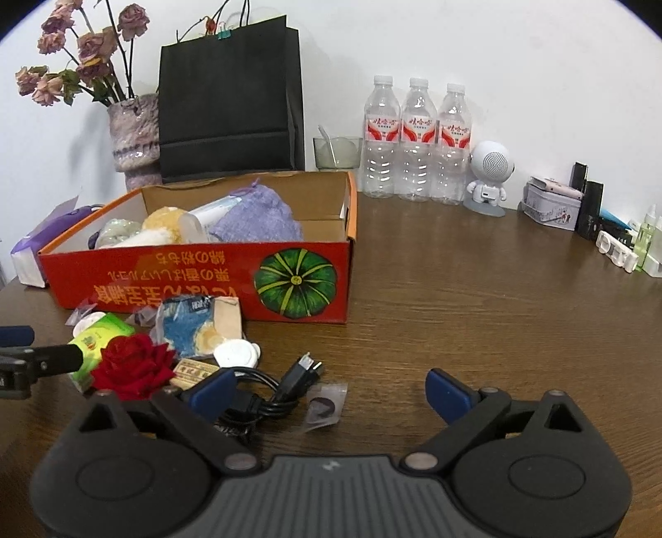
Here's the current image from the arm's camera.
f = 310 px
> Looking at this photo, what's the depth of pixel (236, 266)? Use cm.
About 20.5 centimeters
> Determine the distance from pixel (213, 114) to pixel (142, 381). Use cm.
About 44.1 centimeters
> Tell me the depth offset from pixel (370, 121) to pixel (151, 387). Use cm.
About -28.6 centimeters
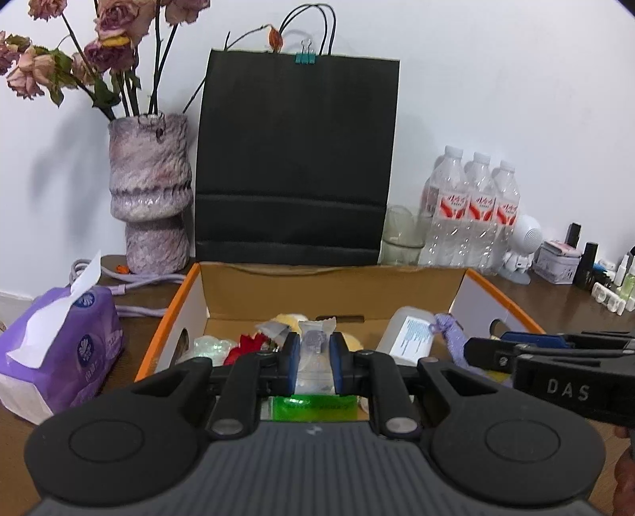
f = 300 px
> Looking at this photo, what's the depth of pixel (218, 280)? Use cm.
About 30.0 centimeters
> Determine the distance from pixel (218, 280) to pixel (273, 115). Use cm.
About 21.0 centimeters
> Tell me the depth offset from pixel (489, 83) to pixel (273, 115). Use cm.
About -7.9 centimeters
